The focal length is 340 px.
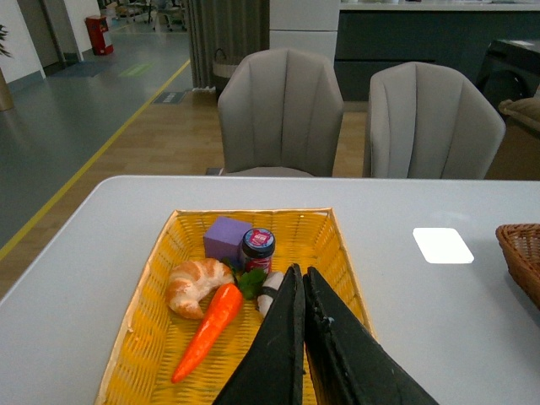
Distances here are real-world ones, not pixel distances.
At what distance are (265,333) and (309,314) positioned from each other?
0.017m

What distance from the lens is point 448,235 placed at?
0.636m

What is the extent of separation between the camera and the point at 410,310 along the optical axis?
0.492 meters

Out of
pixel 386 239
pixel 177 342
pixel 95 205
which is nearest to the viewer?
pixel 177 342

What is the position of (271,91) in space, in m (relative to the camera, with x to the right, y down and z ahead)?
(0.006, -0.408, 1.186)

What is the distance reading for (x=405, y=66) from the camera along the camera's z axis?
41.92 inches

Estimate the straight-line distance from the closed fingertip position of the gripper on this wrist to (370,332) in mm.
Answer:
322

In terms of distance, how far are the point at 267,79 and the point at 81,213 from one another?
75.8 centimetres

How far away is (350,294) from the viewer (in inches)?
17.21

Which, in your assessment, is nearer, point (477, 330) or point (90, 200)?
point (477, 330)

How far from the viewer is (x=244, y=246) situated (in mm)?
471

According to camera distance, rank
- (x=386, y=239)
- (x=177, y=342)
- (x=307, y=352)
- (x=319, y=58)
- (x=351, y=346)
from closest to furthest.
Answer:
(x=351, y=346) → (x=307, y=352) → (x=177, y=342) → (x=386, y=239) → (x=319, y=58)

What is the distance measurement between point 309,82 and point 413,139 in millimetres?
392

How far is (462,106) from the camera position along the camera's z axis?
1032mm

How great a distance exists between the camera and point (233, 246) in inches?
19.52

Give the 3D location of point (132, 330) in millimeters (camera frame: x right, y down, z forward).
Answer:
(-157, 141, 383)

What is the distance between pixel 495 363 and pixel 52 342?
1.900 feet

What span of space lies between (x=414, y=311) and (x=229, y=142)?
93.6cm

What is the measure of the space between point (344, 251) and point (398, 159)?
0.694 meters

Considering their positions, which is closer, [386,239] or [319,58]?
[386,239]

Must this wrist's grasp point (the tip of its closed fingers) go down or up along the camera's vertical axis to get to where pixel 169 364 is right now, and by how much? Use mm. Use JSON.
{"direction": "down", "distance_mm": 169}

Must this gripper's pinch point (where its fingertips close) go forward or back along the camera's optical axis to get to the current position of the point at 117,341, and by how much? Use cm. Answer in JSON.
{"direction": "forward", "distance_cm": 25.8}

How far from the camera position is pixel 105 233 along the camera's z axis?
64.6cm

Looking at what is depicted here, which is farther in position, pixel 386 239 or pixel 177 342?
pixel 386 239

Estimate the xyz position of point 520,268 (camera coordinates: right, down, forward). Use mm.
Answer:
(369, 90, 491)

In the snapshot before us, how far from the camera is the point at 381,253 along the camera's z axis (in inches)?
23.41

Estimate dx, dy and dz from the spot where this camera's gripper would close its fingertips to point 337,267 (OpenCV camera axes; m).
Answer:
(0.089, 0.065, 0.388)
